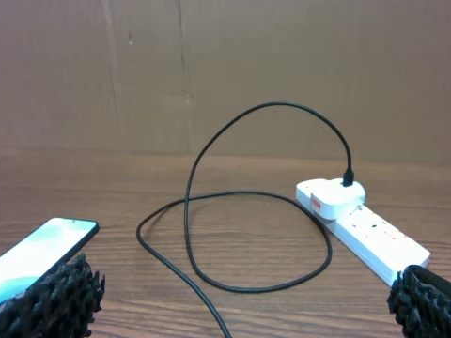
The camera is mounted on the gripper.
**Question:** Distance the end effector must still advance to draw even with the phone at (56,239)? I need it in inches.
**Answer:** 9 inches.

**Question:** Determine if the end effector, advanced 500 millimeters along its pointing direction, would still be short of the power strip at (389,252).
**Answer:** No.

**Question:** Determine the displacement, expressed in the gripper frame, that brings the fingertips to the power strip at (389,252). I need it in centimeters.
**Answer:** Right 15 centimeters, down 15 centimeters, forward 20 centimeters.

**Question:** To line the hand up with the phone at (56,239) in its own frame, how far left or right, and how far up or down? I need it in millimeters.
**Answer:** Left 249 millimeters, down 169 millimeters.

